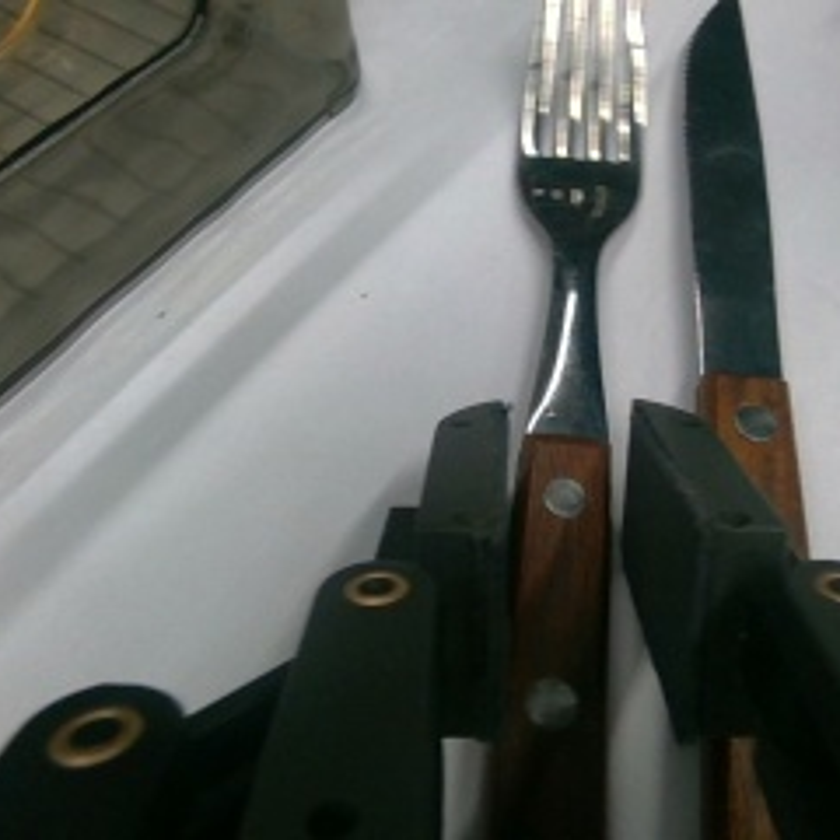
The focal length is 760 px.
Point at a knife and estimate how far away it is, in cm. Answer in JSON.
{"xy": [743, 411], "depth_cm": 9.7}
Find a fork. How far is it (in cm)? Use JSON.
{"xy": [586, 71], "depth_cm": 15.5}
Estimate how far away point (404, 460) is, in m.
0.116
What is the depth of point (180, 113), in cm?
12.2
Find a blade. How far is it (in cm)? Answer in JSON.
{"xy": [726, 145], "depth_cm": 14.1}
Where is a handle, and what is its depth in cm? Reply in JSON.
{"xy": [547, 743], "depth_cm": 7.9}
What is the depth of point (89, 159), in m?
0.112
